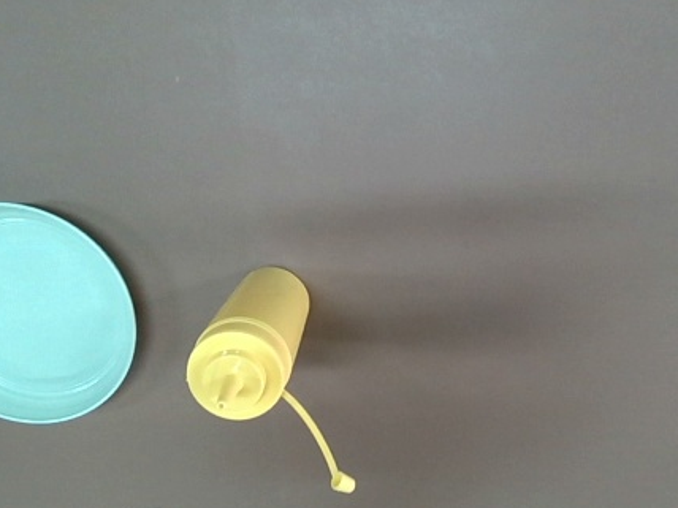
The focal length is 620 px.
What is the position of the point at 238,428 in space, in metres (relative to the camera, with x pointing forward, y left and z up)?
(0.576, 0.094, -0.165)

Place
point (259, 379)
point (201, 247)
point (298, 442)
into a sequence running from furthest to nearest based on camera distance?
point (298, 442) > point (201, 247) > point (259, 379)

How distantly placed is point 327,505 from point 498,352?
229 millimetres

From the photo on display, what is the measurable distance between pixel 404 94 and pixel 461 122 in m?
0.051

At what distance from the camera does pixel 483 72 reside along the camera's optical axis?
485 millimetres

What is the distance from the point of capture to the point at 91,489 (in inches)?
23.75

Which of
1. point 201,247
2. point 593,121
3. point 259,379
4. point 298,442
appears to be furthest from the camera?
point 298,442

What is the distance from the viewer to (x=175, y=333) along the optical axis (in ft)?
1.831

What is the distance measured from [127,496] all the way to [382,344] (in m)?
0.299

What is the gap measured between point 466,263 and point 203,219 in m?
0.226

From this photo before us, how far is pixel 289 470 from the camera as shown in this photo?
1.911ft

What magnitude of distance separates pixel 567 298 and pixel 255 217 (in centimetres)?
27.8

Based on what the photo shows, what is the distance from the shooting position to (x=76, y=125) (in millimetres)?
523

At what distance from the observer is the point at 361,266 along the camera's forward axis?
0.530 meters

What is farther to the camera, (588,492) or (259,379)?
(588,492)

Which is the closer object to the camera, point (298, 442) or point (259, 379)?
point (259, 379)

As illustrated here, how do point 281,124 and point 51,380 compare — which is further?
point 51,380

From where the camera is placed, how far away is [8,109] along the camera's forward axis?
0.524 m

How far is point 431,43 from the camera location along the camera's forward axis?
1.589 feet

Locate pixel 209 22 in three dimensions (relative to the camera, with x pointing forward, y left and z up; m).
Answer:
(0.495, 0.098, 0.177)

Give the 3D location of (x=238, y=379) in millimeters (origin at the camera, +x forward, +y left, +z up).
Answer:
(375, 61, -77)

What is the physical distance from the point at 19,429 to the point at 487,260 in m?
0.465

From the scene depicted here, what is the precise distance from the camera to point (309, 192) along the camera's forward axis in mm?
519
